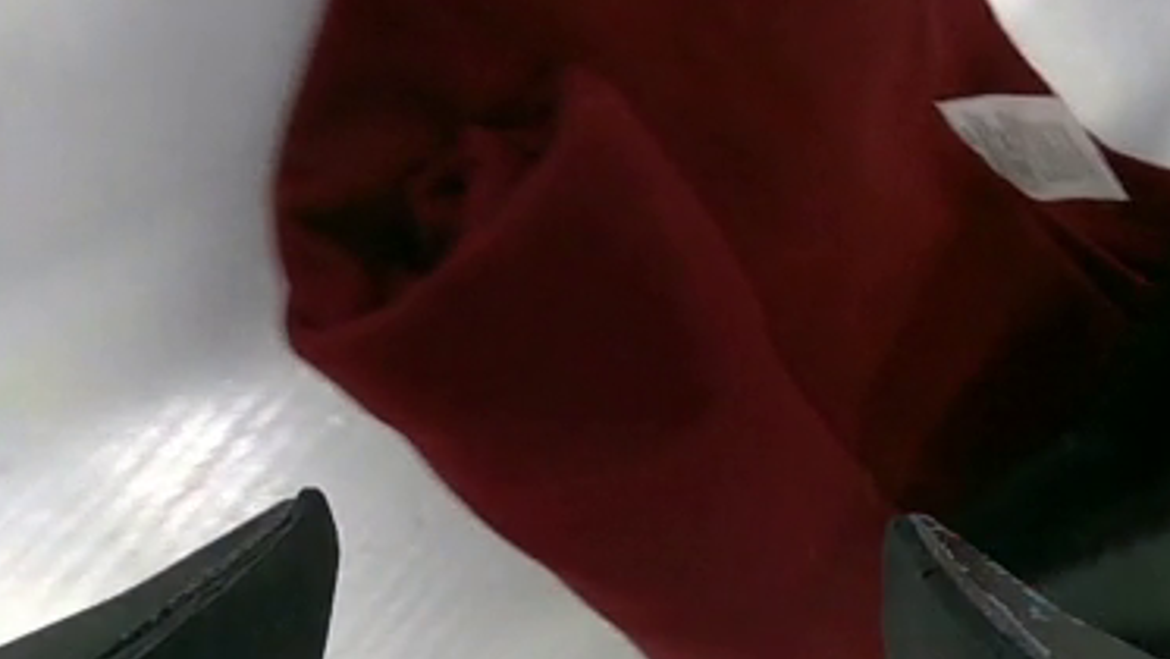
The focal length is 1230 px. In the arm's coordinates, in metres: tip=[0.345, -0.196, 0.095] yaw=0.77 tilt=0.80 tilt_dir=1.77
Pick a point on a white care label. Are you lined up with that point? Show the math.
White care label: pixel (1030, 139)
Going straight down, the gripper lands at: (442, 423)
Gap right in the image ≈ 0.122 m
Gap up in the image ≈ 0.044 m
Image right, in the arm's axes = (cos(yaw), sin(yaw)) = (cos(0.77), sin(0.77)) = (0.718, 0.696)
Image up, in the arm's axes = (-sin(yaw), cos(yaw)) = (-0.696, 0.718)
Move = gap right · image right + gap up · image up = 0.122 · (0.718, 0.696) + 0.044 · (-0.696, 0.718) = (0.057, 0.117) m
Target = tip + move = (0.345, -0.196) + (0.057, 0.117) = (0.402, -0.079) m
Length of the move = √(0.057² + 0.117²) = 0.130 m
Lined up (within 0.02 m)? 0.130 ≥ 0.02, so no
